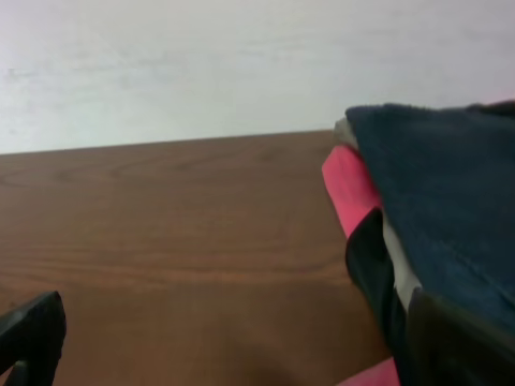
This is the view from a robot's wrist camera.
For the navy garment at <473, 166>, what's the left/right correction for the gripper? Answer in a sentence.
The arm's lateral step to align the jaws with the navy garment at <473, 166> is 9.9 in to the right.
how far ahead of the gripper tips is the navy garment at <473, 166> along its axis
Answer in a sentence.
The along-axis distance from the fingertips to the navy garment at <473, 166> works out to 10.6 in.
